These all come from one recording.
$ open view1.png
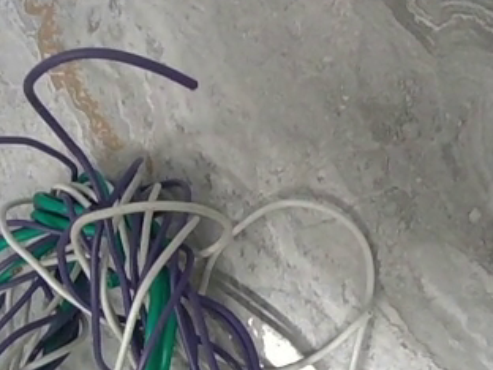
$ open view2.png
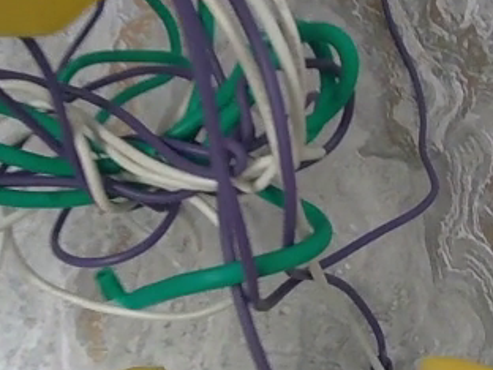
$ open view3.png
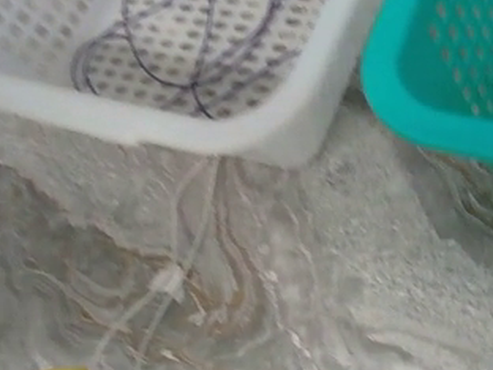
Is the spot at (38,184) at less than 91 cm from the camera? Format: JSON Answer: {"estimate": true}
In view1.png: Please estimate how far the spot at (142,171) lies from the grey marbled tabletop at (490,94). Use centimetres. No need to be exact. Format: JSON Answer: {"estimate_cm": 9}
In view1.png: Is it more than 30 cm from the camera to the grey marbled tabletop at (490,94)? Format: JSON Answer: {"estimate": false}
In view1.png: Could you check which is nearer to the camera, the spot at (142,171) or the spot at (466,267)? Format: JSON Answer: {"estimate": "spot at (466,267)"}
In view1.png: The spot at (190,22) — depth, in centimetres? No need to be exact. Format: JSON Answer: {"estimate_cm": 17}
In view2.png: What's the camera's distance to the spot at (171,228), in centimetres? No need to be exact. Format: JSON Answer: {"estimate_cm": 17}
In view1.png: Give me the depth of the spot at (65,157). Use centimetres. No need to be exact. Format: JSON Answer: {"estimate_cm": 19}
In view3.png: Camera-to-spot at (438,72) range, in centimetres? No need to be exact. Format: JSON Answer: {"estimate_cm": 23}
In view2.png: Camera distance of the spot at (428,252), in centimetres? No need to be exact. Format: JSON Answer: {"estimate_cm": 16}
